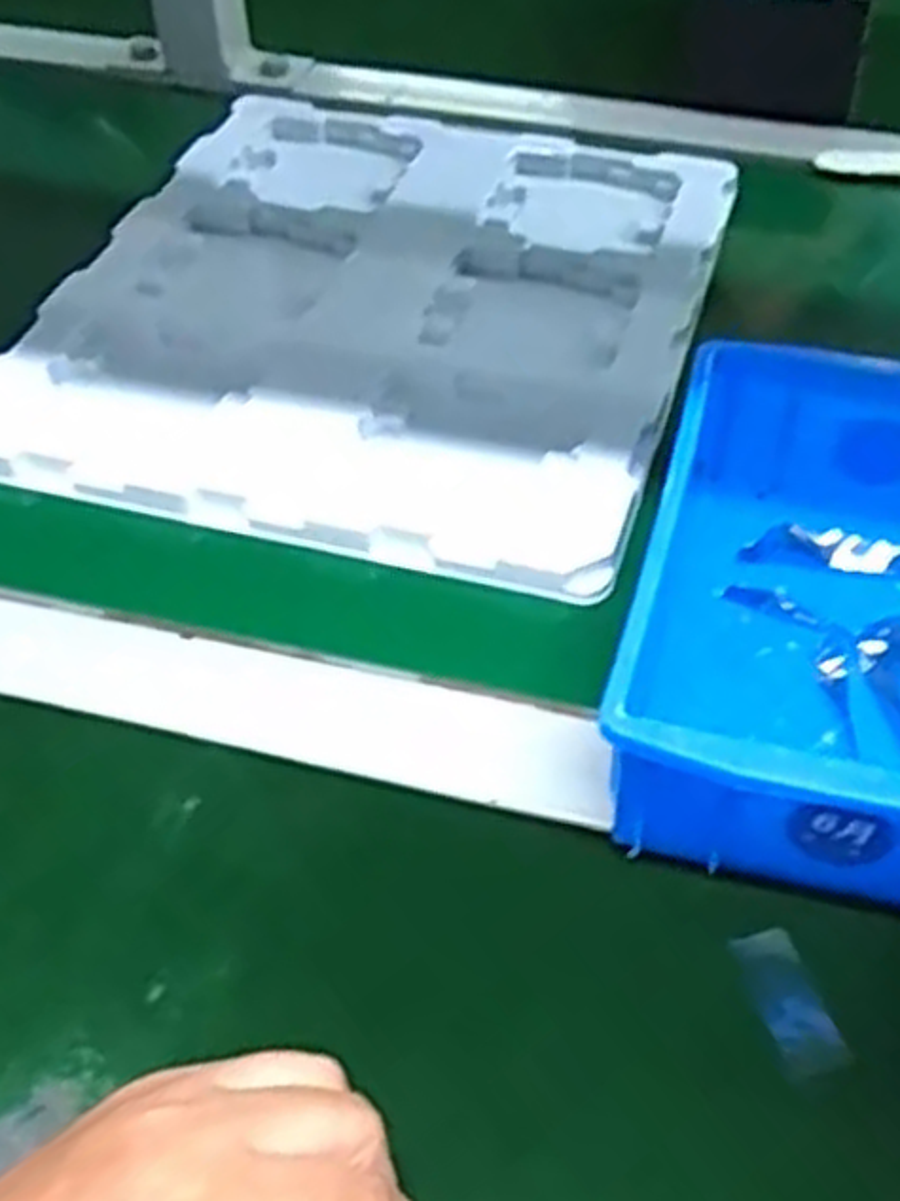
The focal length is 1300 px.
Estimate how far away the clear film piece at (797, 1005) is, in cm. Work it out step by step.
Edges: (754, 933), (824, 1074)
Real span ~ 4.4 cm
Apparent span = sqrt((824 - 754)**2 + (1074 - 933)**2) = 157 px
Depth = focal length * real span / apparent span = 1300 * 4.4 / 157 = 36.4 cm
